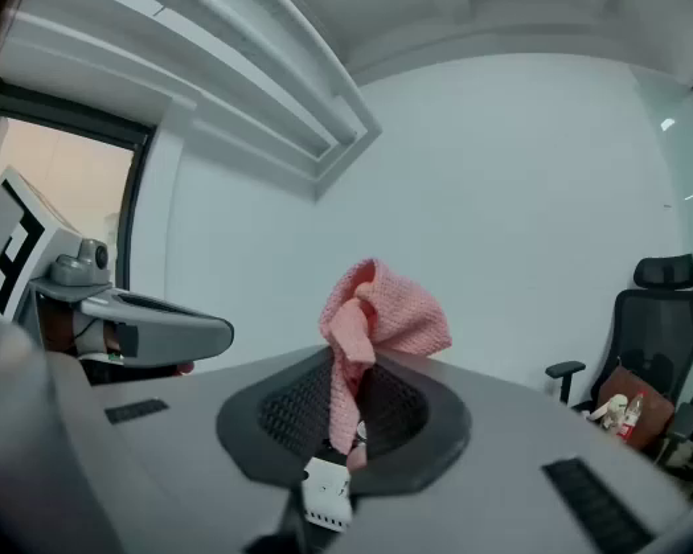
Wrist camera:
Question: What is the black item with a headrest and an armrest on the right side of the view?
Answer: It is an office chair.

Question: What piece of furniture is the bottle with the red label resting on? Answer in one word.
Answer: Chair

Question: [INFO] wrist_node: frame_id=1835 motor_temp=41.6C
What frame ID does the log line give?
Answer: The log line gives a frame ID of 1835.

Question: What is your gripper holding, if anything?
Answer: It is holding a pink cloth.

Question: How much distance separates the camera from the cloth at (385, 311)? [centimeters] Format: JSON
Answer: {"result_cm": 10.2}

